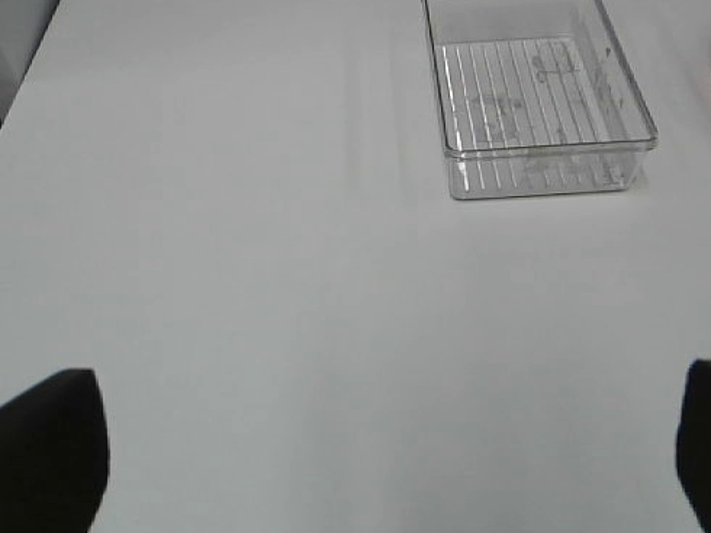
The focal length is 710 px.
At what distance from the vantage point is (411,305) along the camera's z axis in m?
0.423

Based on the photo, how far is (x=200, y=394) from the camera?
0.397m

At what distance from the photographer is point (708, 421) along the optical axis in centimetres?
11.0

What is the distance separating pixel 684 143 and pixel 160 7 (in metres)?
0.443

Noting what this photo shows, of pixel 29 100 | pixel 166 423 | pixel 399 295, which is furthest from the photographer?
pixel 29 100

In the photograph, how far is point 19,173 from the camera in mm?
508

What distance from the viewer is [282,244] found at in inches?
17.98

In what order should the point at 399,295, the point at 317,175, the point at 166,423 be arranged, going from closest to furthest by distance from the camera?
the point at 166,423 → the point at 399,295 → the point at 317,175

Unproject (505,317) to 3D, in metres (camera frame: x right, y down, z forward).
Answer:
(0.087, 0.030, 0.414)

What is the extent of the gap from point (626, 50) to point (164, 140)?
0.365 m

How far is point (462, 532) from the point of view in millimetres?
345

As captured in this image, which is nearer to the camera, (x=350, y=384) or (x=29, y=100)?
(x=350, y=384)

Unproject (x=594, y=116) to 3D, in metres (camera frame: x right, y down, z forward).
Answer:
(0.175, -0.110, 0.514)

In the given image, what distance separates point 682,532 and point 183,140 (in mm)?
396

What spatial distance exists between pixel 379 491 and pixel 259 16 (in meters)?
0.419

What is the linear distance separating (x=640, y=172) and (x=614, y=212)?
4.4 cm

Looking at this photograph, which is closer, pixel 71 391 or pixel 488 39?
pixel 71 391

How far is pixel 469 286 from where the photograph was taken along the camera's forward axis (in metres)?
0.429

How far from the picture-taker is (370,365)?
0.401 metres

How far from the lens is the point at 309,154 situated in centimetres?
50.5

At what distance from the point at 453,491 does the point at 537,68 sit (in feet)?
1.119

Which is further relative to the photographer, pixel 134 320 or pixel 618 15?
pixel 618 15

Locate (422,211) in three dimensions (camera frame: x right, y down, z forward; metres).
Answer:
(0.044, -0.036, 0.468)
